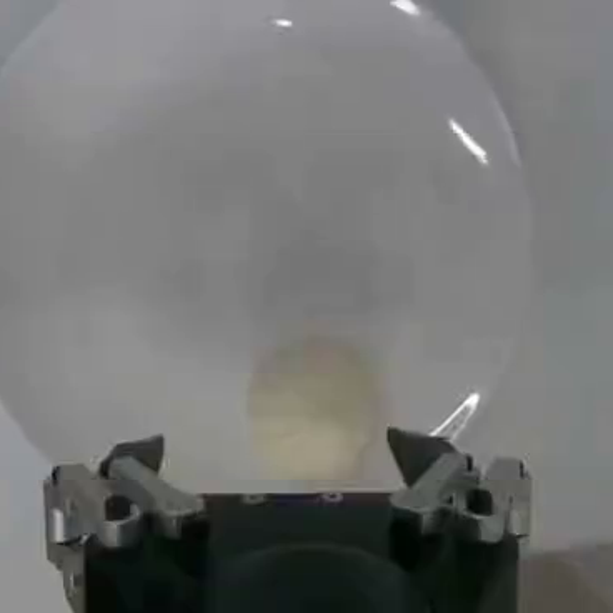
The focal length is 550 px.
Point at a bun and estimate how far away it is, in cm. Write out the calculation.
Pixel: (313, 408)
Endpoints: (304, 342), (326, 479)
Span in the image = √((326 - 304)² + (479 - 342)²) = 139 px
True span ≈ 8.5 cm
Distance from the camera = focal length · true span / span in the image = 550 · 8.5 / 139 = 33.6 cm
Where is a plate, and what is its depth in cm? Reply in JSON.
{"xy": [134, 250], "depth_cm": 29.1}
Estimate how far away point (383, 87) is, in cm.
29.9
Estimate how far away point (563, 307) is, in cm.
34.9
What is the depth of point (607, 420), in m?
0.365
